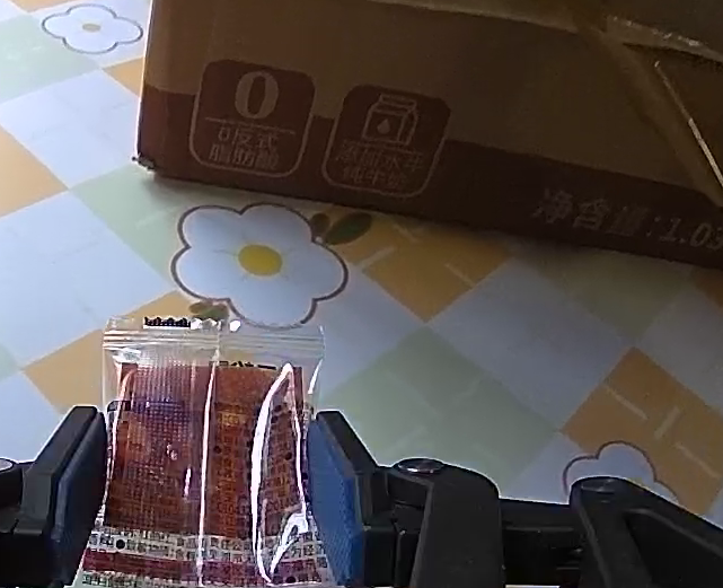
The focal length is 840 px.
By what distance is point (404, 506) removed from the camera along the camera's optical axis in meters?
0.109

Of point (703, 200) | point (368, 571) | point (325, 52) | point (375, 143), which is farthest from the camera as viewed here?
point (703, 200)

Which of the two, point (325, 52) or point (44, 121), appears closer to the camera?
point (325, 52)

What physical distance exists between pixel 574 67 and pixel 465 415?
0.112 metres

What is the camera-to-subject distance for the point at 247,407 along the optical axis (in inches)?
5.90

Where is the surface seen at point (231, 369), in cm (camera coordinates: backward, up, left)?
(-15.4, -1.4, 2.4)

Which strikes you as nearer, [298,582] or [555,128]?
[298,582]

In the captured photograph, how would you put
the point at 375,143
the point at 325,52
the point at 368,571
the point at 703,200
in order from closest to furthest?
1. the point at 368,571
2. the point at 325,52
3. the point at 375,143
4. the point at 703,200

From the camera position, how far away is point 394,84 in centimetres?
25.7

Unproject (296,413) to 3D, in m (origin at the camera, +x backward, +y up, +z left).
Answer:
(-0.151, -0.022, 0.011)

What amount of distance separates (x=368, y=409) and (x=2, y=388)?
101 mm

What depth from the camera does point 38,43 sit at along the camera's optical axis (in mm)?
321

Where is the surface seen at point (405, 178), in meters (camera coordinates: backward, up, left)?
(-0.285, 0.039, -0.015)

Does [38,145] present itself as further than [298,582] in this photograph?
Yes

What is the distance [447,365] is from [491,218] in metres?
0.067

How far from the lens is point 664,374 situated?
285 mm

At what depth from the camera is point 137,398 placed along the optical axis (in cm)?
14.7

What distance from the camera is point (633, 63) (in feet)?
0.825

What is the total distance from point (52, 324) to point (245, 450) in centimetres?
10.8

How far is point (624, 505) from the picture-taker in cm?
9.8

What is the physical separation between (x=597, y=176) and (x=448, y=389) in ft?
0.319

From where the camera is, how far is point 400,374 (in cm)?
25.3

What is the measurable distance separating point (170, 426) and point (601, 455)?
154mm
